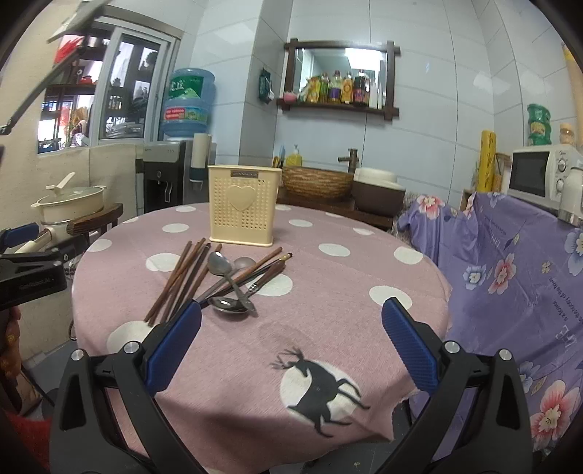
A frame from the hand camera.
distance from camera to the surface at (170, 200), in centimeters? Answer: 101.9 centimeters
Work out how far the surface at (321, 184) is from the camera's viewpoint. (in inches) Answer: 39.0 inches
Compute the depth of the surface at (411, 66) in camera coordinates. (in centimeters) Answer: 95.8 centimeters
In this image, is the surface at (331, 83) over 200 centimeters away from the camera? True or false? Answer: false
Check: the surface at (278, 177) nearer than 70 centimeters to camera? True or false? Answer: true
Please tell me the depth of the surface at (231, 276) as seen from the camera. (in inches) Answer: 12.9 inches
